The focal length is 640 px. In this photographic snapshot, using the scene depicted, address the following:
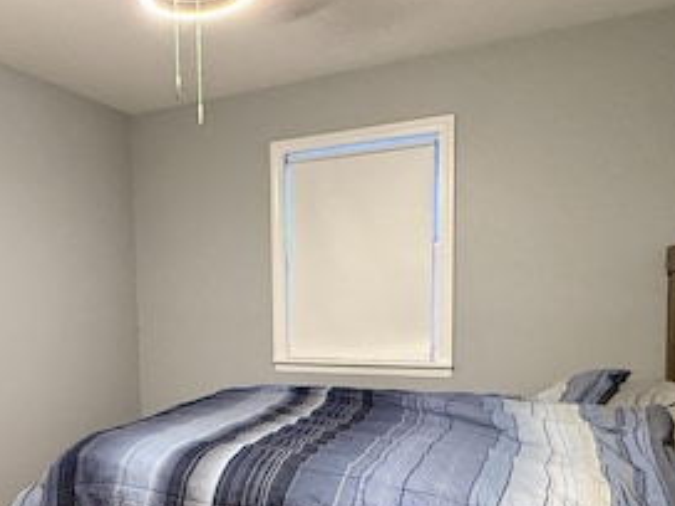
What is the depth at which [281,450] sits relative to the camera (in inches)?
83.1

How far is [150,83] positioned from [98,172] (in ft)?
1.86

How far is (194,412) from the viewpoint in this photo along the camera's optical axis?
8.70ft

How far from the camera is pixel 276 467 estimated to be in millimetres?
1950

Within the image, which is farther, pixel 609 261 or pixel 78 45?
pixel 609 261

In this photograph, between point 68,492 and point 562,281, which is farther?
point 562,281

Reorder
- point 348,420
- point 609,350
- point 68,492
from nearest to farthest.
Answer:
point 68,492
point 348,420
point 609,350

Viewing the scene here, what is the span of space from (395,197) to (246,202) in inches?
31.1

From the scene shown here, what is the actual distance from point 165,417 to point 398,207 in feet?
5.42

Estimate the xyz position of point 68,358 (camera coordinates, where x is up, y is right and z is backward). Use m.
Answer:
(-0.54, -1.41, -3.11)

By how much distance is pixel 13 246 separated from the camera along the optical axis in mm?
2751

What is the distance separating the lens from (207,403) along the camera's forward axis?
2.91 metres

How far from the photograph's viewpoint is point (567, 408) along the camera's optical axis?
2.61m

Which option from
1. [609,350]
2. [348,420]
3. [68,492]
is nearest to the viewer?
[68,492]

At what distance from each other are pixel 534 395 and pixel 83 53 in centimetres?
261

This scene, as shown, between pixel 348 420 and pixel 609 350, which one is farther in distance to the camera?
pixel 609 350

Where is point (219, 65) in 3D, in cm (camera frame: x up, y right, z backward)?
(90, -61, -325)

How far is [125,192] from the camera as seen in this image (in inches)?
148

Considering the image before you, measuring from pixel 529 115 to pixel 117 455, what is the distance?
7.92 feet

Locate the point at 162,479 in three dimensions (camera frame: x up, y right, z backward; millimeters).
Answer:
(-722, -553, -1910)

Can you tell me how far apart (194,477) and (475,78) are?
7.73ft

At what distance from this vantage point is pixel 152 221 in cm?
381

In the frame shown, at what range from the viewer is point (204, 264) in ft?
12.2
